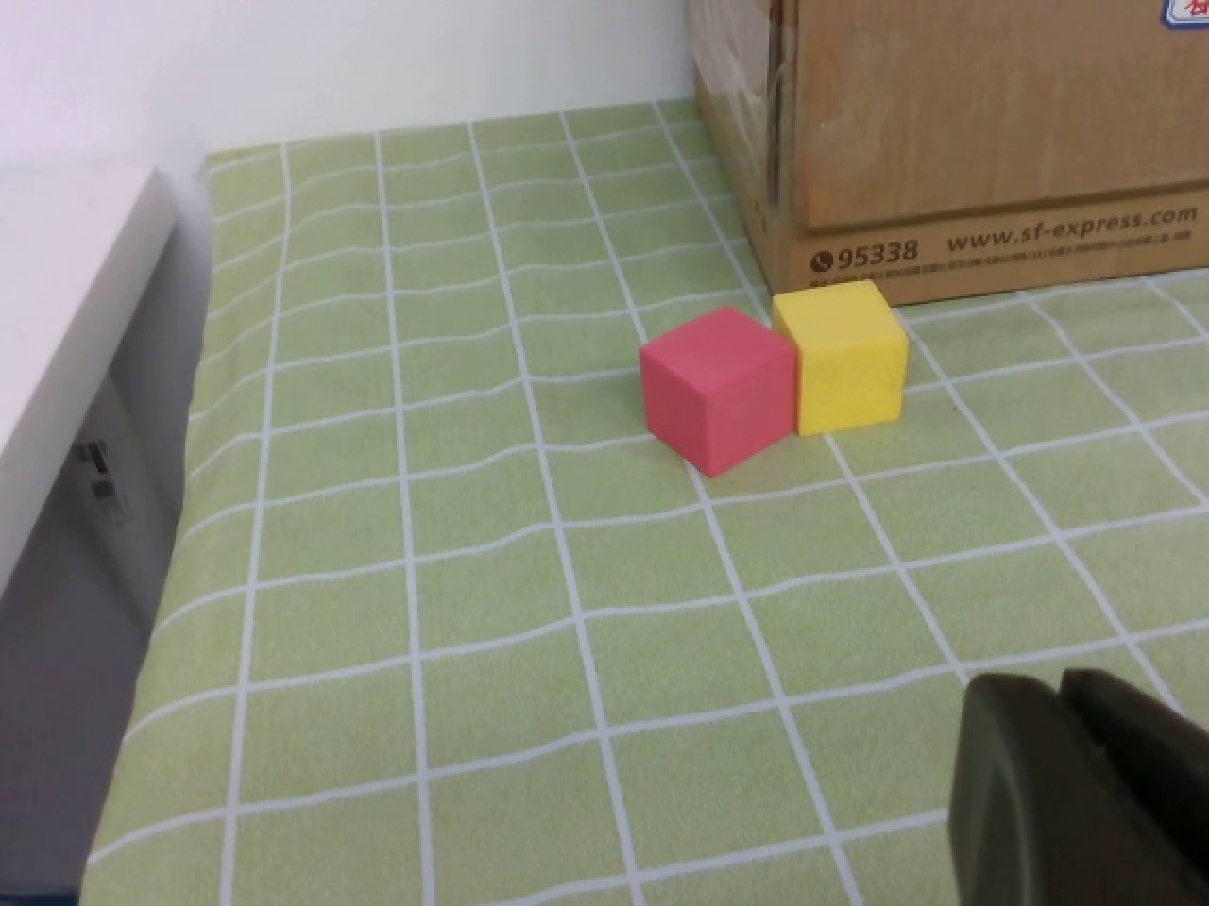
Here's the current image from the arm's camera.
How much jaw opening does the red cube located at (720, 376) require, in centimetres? 5.8 cm
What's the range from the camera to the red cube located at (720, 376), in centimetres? 36.3 cm
